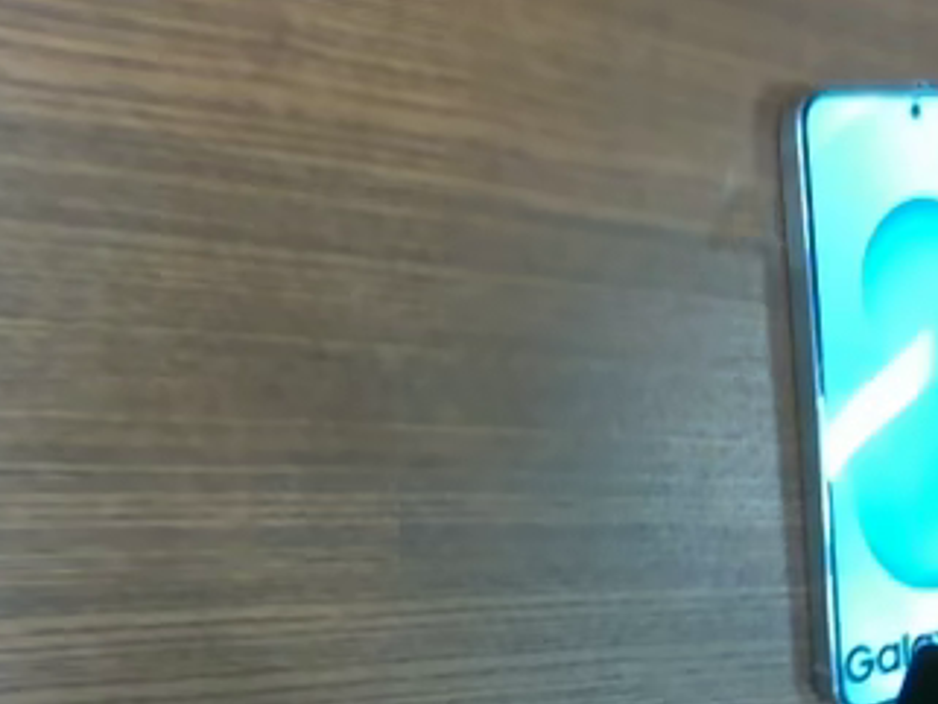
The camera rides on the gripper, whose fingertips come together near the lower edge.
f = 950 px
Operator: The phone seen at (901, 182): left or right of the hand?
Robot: right
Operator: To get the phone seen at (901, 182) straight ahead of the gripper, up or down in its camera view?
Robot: up
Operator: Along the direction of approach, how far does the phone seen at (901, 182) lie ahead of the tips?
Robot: 5.8 inches
